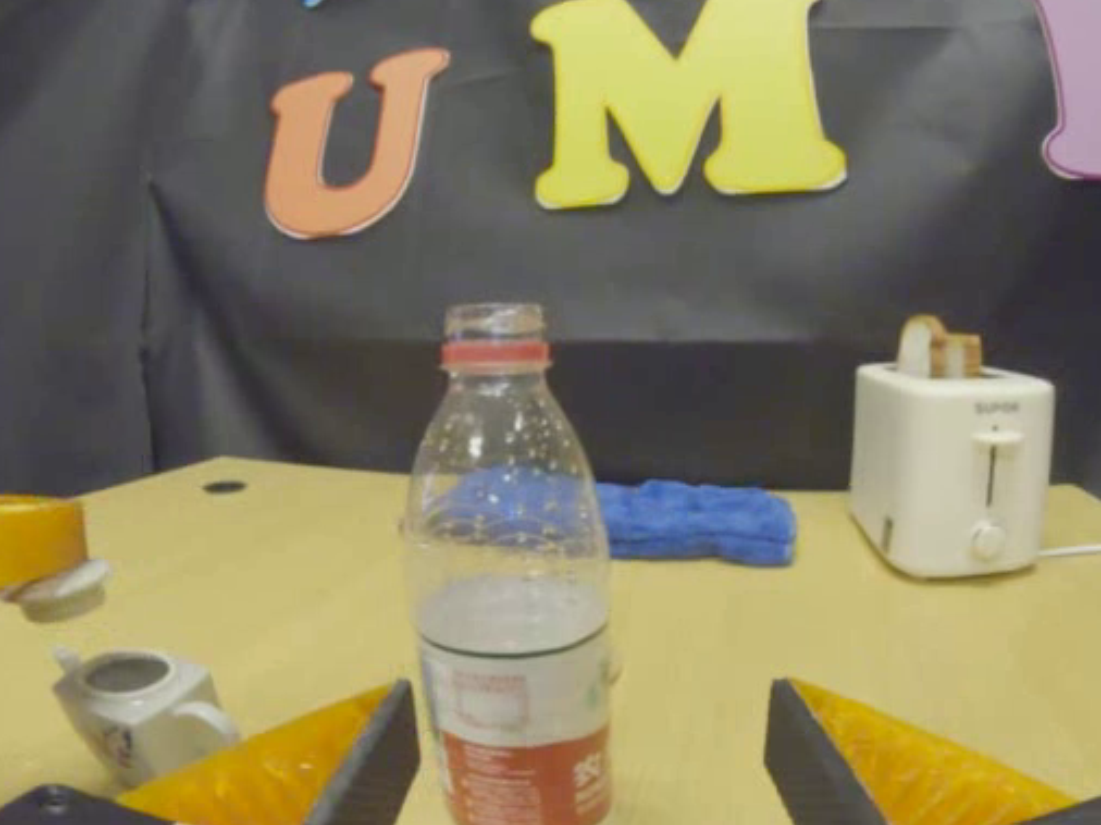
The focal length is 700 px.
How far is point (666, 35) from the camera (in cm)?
74.9
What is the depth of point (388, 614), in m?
0.44
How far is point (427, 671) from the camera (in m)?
0.18
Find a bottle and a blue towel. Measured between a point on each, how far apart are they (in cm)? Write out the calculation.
Bottle: pixel (503, 527), depth ≈ 17.9 cm
Blue towel: pixel (669, 516), depth ≈ 61.3 cm
Offset across the image ≈ 12.6 cm
Depth offset = 61.3 − 17.9 = 43.4 cm
Total distance = √(offset across the image² + depth offset²) = √(12.6² + 43.4²) = 45.2 cm
